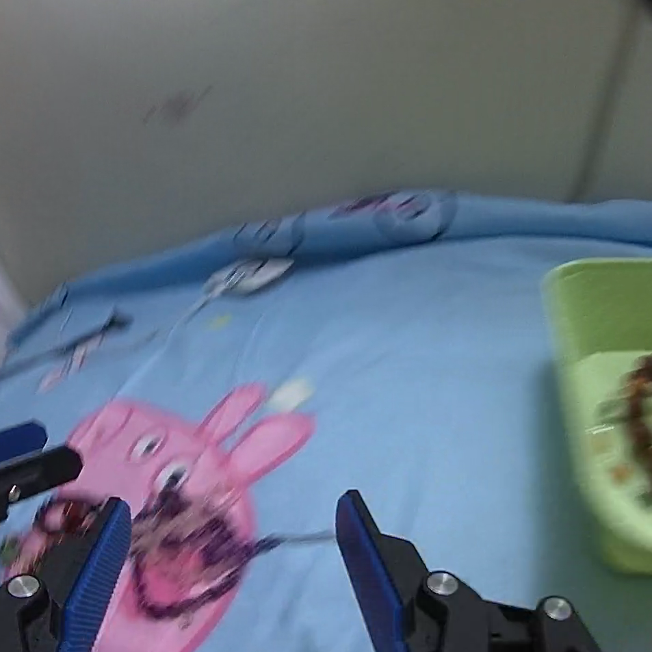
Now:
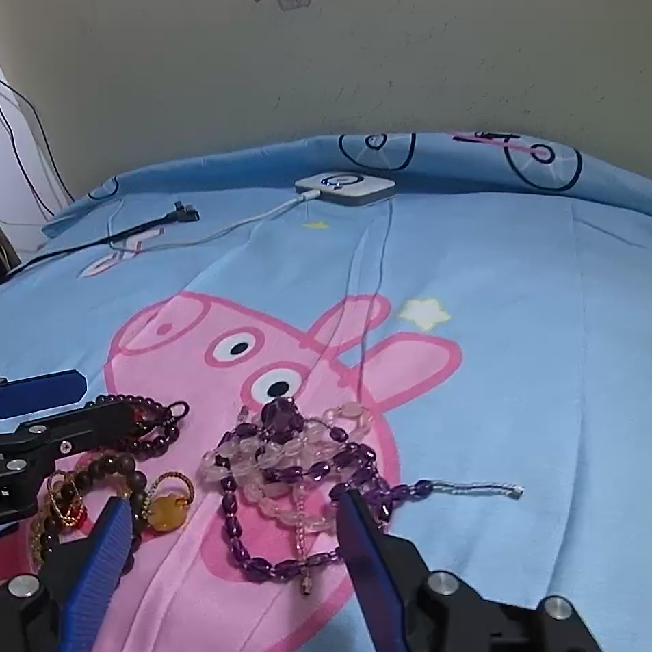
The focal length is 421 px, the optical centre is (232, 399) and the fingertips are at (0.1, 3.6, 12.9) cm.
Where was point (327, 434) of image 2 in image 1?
[204, 508]
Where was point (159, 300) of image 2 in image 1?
[96, 408]
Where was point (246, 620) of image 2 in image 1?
[148, 645]
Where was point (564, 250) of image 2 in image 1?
[429, 300]
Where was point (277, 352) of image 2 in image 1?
[176, 447]
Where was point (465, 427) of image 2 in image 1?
[309, 489]
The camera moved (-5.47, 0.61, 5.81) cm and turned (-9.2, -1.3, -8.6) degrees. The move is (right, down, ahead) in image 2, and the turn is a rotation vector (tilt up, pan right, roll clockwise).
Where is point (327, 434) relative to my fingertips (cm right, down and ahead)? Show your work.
Same point in image 1: (204, 508)
Lens distortion: small
With the camera's turn undone = (204, 508) rotated by (9.2, 1.3, 8.6) degrees = (204, 434)
Parallax in x = 204 − 327 = -123 px
Pixels from centre = 204 − 232 = -28 px
Depth = (focal length × move right − pixels from centre × move ahead) ÷ parallax = (421 × (-5.47) − (-28) × 5.81) ÷ (-123) = (-2302.87 − (-162.68)) ÷ (-123) = -2140.19 ÷ (-123) = 17.4 cm
Right of the camera = (x − centre x) × depth ÷ focal length = (327 − 232) × 17.4 ÷ 421 = 3.9 cm
Down from the camera = (y − centre y) × depth ÷ focal length = (434 − 399) × 17.4 ÷ 421 = 1.4 cm
Offset = (right, down, depth) − fingertips = (3.9, 1.4, 17.4) − (0.1, 3.6, 12.9) = (3.8, -2.2, 4.5) cm
If I closed now, would that point be between the fingertips? no
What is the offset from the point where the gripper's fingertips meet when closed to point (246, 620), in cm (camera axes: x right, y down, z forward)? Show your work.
Same point in image 1: (148, 645)
Lens distortion: too large to triangulate
Estimated depth ≈ 12.8 cm
Right of the camera ≈ 0.5 cm
Down from the camera ≈ 7.5 cm
Offset = (right, down, depth) − fingertips = (0.5, 7.5, 12.8) − (0.1, 3.6, 12.9) = (0.4, 3.9, -0.1) cm
If I closed now, would that point be between the fingertips? no
